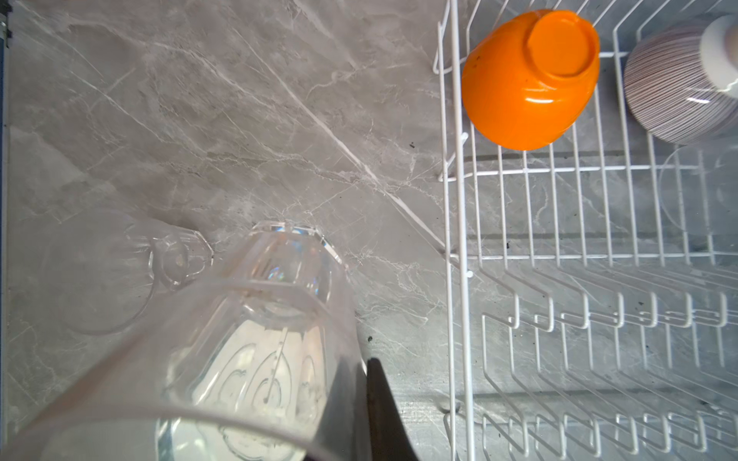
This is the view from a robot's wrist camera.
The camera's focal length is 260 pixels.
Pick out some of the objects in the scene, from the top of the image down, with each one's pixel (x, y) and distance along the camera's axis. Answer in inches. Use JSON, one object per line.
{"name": "orange bowl", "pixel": [527, 82], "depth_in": 8.1}
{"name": "clear drinking glass", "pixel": [101, 269], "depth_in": 10.6}
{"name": "white wire dish rack", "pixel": [584, 322], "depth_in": 10.5}

